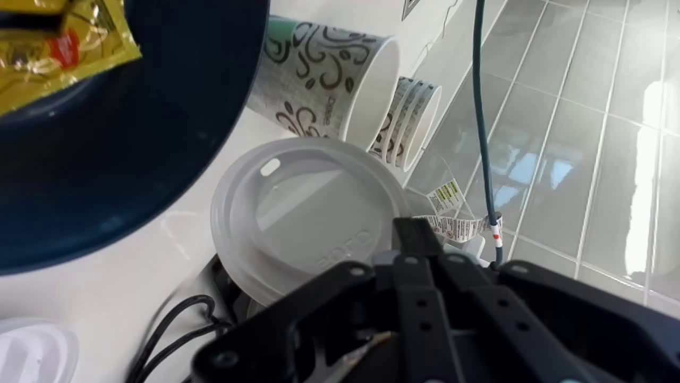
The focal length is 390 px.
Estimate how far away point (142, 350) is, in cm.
34.6
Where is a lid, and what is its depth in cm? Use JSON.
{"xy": [308, 200], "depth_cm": 18.7}
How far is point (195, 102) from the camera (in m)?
0.202
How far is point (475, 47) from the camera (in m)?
0.421
